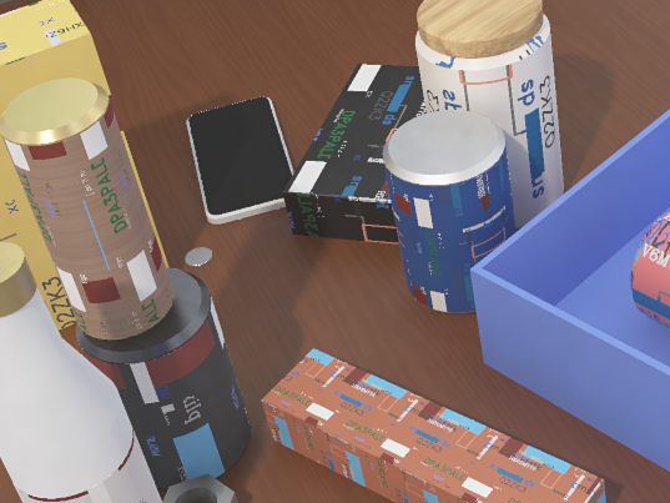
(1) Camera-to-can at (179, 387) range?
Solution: ~0.708 m
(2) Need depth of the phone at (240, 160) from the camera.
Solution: ~0.986 m
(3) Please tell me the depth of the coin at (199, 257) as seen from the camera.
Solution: ~0.916 m
